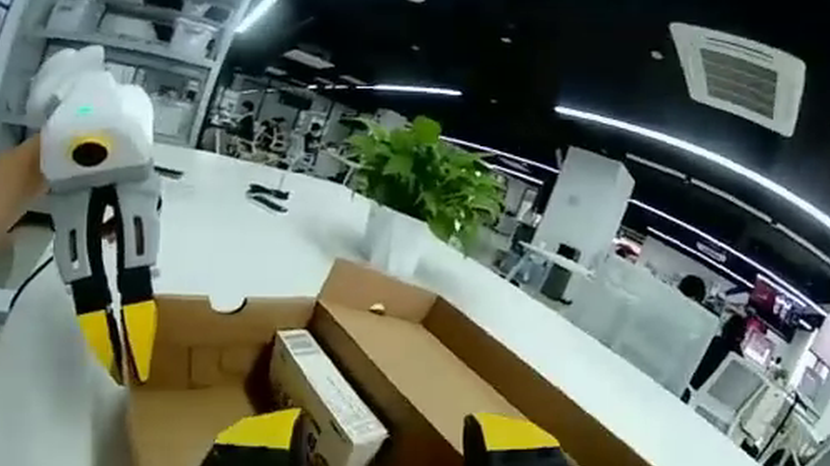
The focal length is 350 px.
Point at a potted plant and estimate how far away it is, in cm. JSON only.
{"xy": [427, 180], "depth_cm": 67.3}
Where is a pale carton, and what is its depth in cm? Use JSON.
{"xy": [327, 386], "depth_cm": 22.2}
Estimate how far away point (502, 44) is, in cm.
286.1
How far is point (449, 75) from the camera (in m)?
4.251
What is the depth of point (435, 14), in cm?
282.7
